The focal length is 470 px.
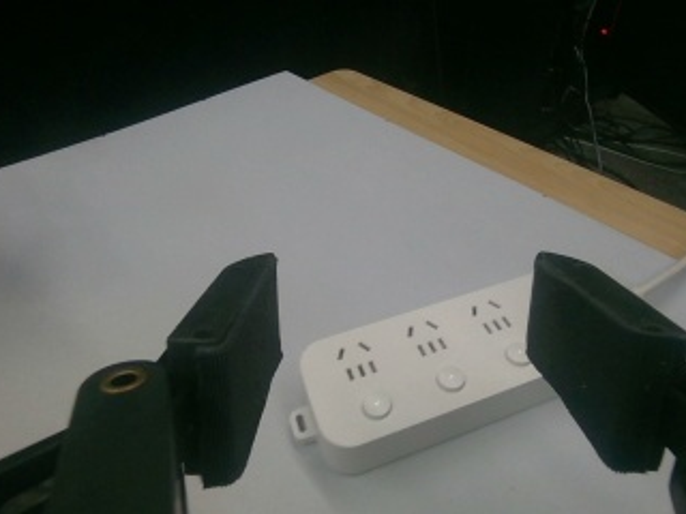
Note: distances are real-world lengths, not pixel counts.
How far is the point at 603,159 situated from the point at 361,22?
4.330 ft

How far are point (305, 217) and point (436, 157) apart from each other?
15.5cm

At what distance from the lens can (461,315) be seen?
27.2 centimetres

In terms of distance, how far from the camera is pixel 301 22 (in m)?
0.81

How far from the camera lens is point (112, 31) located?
23.27 inches

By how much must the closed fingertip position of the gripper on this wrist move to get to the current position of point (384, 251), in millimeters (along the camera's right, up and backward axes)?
(21, 11, -252)

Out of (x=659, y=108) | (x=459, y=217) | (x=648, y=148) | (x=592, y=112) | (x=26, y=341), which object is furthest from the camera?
(x=592, y=112)

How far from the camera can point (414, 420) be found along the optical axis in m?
0.23

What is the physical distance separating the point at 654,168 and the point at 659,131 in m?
0.33

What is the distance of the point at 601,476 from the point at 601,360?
202mm

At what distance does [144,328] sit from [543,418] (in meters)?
0.26

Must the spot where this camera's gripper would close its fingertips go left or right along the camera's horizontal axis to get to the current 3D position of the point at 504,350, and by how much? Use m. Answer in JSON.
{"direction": "right", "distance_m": 0.077}

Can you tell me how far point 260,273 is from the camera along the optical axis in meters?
0.09

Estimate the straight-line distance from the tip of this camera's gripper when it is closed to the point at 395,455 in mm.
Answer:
158

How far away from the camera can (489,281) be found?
0.34m

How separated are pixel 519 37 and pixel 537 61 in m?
0.12

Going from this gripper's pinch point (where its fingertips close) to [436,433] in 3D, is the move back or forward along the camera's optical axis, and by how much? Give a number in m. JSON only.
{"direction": "forward", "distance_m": 0.126}

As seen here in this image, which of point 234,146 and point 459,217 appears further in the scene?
point 234,146

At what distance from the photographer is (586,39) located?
1844 mm

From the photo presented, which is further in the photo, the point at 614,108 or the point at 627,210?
the point at 614,108

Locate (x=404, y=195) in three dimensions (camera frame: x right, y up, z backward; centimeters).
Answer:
(5.5, 5.5, -41.8)

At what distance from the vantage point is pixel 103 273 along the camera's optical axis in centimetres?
35.8

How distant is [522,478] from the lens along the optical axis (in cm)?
23.3

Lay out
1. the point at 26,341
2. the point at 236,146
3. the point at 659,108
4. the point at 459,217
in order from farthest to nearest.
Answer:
the point at 659,108 > the point at 236,146 > the point at 459,217 > the point at 26,341

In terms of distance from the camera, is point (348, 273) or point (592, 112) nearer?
point (348, 273)

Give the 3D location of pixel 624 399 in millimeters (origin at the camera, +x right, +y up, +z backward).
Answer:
(44, -22, -72)

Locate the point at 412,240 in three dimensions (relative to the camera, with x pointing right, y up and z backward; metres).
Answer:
(0.056, 0.013, -0.372)
